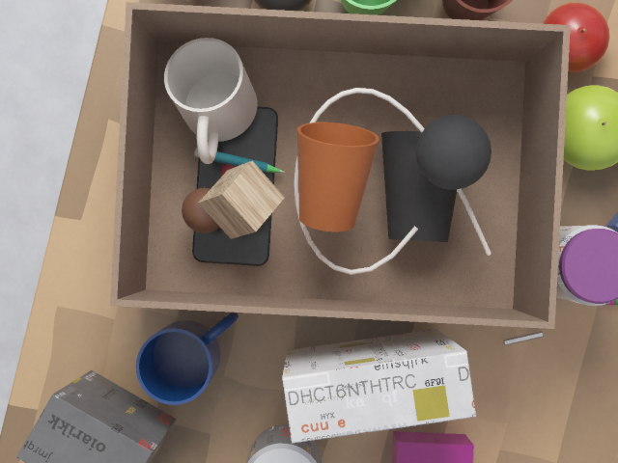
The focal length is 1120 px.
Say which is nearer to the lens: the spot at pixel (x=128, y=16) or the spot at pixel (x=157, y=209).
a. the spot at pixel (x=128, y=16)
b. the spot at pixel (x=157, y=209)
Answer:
a
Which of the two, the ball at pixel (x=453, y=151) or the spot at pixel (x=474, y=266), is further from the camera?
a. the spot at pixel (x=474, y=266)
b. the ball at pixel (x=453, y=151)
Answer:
a
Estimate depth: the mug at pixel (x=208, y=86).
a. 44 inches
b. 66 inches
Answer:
a
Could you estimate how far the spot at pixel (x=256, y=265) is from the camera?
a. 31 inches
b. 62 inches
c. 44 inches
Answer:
c
